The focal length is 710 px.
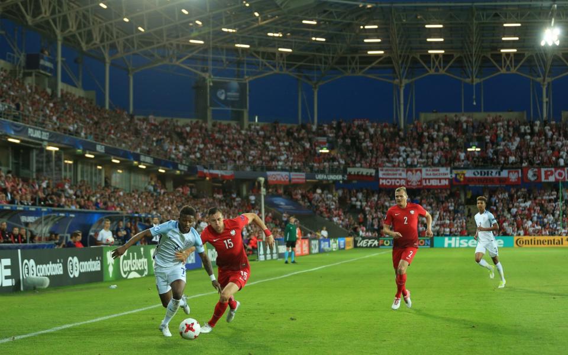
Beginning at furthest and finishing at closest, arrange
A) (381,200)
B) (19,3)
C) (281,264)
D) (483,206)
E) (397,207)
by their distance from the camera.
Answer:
(381,200), (19,3), (281,264), (483,206), (397,207)

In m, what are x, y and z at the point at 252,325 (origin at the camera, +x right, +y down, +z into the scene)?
(-0.49, 2.34, 11.27)

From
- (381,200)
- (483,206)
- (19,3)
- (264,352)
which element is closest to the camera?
(264,352)

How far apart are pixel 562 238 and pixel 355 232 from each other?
16.5 meters

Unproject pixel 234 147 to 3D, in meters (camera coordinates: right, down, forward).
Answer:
(-4.55, -2.77, 64.88)

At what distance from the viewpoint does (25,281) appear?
19047mm

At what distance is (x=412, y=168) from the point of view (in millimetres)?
65250

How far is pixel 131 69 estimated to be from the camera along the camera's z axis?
61375 millimetres

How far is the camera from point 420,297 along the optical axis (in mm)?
15414

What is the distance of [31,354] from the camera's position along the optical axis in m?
8.73

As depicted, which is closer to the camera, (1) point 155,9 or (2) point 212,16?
(1) point 155,9

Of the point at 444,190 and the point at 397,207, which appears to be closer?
the point at 397,207

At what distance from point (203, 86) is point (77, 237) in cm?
4695

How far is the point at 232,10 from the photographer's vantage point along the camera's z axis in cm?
5388

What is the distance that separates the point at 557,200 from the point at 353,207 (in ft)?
58.7

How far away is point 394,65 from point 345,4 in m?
13.8

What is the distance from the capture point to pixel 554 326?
34.1 ft

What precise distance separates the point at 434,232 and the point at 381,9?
19.1 m

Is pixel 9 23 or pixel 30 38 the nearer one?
pixel 9 23

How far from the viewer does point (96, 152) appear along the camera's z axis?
42.8 metres

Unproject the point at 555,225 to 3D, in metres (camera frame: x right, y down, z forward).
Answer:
(22.21, 3.94, 58.22)

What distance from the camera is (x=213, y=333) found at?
1045cm

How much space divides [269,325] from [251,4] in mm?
43404
